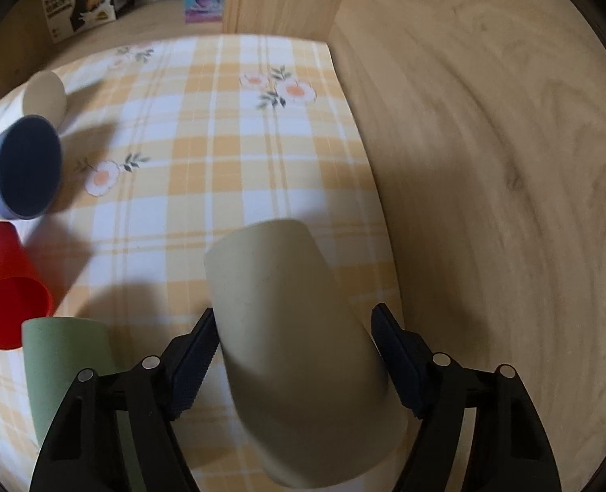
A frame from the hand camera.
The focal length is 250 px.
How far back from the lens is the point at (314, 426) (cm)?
It's about 7.0 cm away.
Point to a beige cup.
(298, 321)
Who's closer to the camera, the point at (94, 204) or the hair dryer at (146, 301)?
I don't see the hair dryer anywhere in the frame.
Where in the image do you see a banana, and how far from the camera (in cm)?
I don't see the banana anywhere in the frame.
